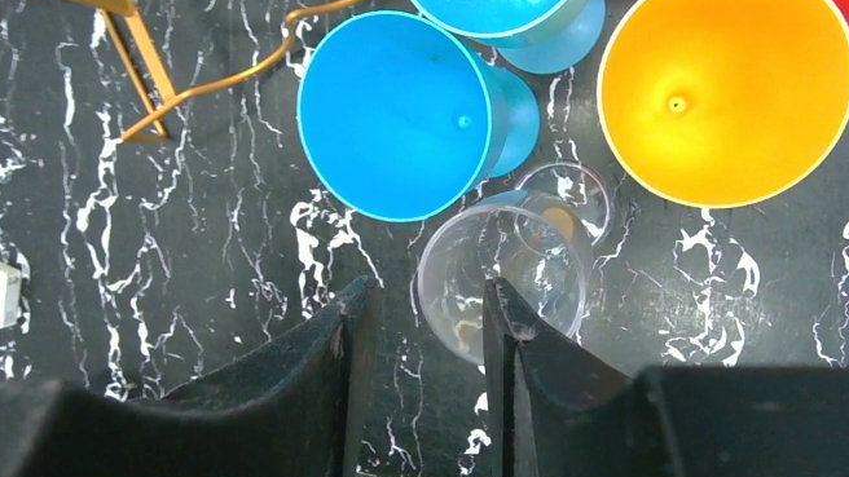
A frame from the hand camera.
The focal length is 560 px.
The lateral shift required before the jaws line up with the yellow bowl at x=727, y=78 is 14.0 cm to the right.
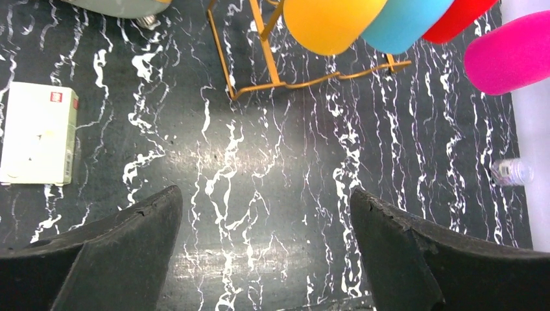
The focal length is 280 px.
The lateral shift required before the jaws line up with the white box at x=43, y=105 is 25.3 cm to the left.
